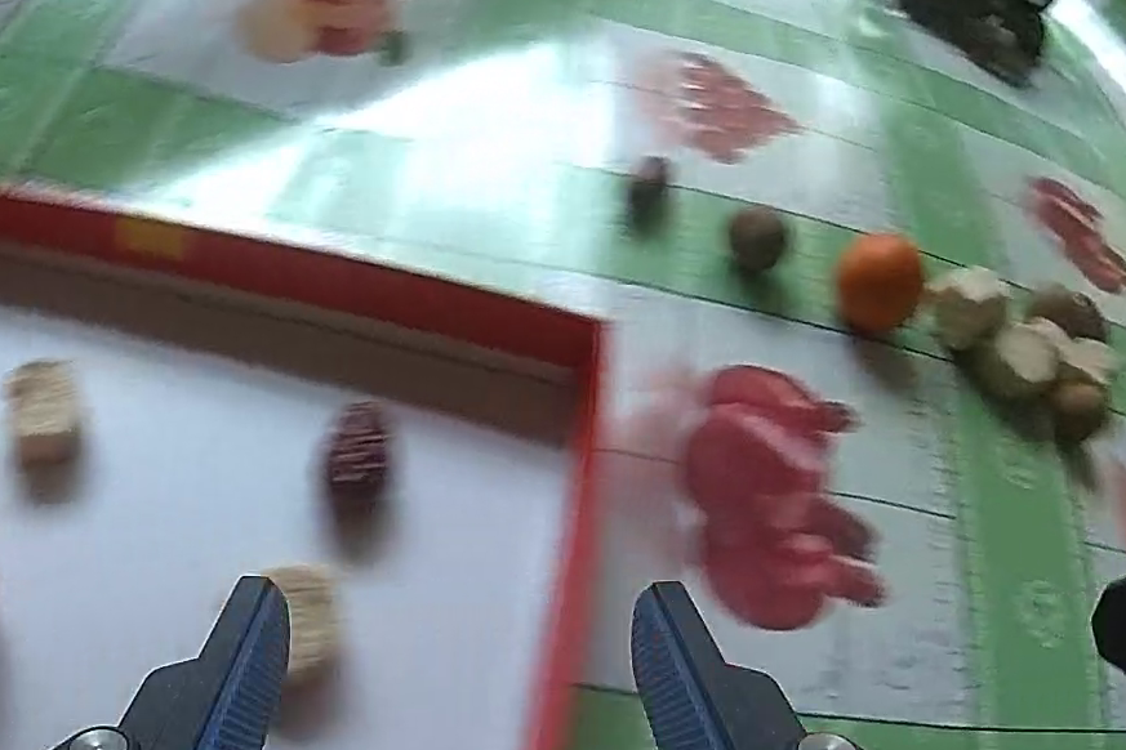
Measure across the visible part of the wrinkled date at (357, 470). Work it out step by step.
Real span ≈ 2.7 cm
Endpoints: (357, 401), (357, 508)
Span in the image = 508 - 401 = 107 px
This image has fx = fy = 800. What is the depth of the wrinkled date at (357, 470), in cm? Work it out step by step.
Distance from the camera = focal length * real span / span in the image = 800 * 2.7 / 107 = 20.2 cm
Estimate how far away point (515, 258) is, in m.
0.265
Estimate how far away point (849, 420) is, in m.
0.235
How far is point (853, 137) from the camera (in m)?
0.334
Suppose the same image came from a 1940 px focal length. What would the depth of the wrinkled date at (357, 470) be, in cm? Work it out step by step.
Distance from the camera = focal length * real span / span in the image = 1940 * 2.7 / 107 = 49.0 cm
